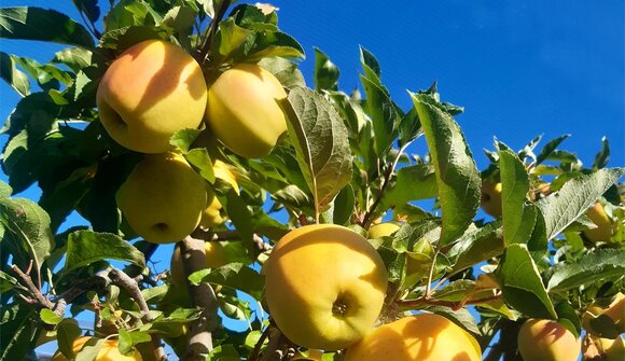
Estimate the actual length of the green leaf at pixel (450, 168). (in centimetres) Digits only.
Answer: 8.5
Quick check: width of the ripe apple at pixel (324, 286), in centimetres? Digits only.
Answer: 7.6
Using depth, how far is the ripe apple at pixel (324, 286) from the green leaf at pixel (450, 168), in centimetres? Digits only.
Answer: 10.5
